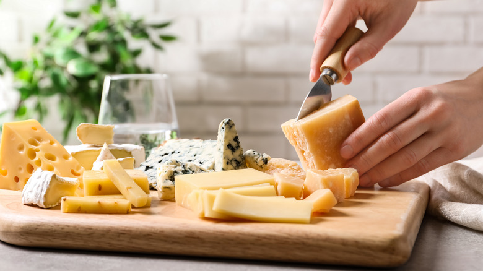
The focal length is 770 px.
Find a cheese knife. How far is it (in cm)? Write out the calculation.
Pixel: (329, 72)
Edges: (298, 119), (355, 28)
Span in the image = √((355 − 298)² + (119 − 28)²) = 107 px
True span ≈ 10.2 cm
Depth = focal length × true span / span in the image = 770 × 10.2 / 107 = 73.4 cm
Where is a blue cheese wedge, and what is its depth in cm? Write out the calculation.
Pixel: (181, 156)
Edges: (137, 168), (215, 147)
Span in the image = √((215 − 137)² + (168 − 147)²) = 81 px
True span ≈ 8.1 cm
Depth = focal length × true span / span in the image = 770 × 8.1 / 81 = 77.0 cm
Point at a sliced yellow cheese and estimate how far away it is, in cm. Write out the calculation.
Pixel: (262, 208)
Edges: (214, 202), (311, 213)
Span in the image = √((311 − 214)² + (213 − 202)²) = 98 px
True span ≈ 7.4 cm
Depth = focal length × true span / span in the image = 770 × 7.4 / 98 = 58.1 cm
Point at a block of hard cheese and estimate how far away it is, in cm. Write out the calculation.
Pixel: (217, 182)
Edges: (176, 188), (271, 176)
Span in the image = √((271 − 176)² + (188 − 176)²) = 96 px
True span ≈ 8.1 cm
Depth = focal length × true span / span in the image = 770 × 8.1 / 96 = 65.0 cm
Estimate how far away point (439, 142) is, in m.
0.69
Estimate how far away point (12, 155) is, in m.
0.72
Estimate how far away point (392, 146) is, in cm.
68.6
